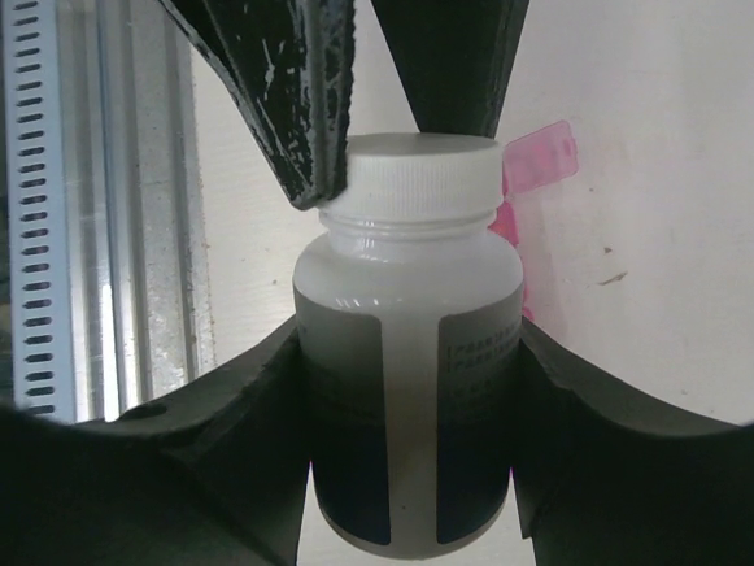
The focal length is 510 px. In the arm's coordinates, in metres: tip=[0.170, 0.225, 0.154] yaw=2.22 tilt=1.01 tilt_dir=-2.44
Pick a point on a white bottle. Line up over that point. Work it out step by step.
White bottle: at (408, 292)
Spot straight below the gripper: (412, 317)
Gap right in the image ≈ 0.004 m
Gap up in the image ≈ 0.004 m
Image right, in the arm's axes = (cos(yaw), sin(yaw)) = (cos(2.22), sin(2.22)) = (-0.605, 0.797)
Image up, in the arm's axes = (-sin(yaw), cos(yaw)) = (-0.797, -0.605)
Move = gap right × image right + gap up × image up = 0.004 × (-0.605, 0.797) + 0.004 × (-0.797, -0.605) = (-0.006, 0.001) m
New position = tip + move = (0.170, 0.225) + (-0.006, 0.001) = (0.164, 0.226) m
Distance to move = √((-0.006)² + 0.001²) = 0.006 m
Lined up before moving (within 0.02 m)? 0.006 < 0.02, so yes
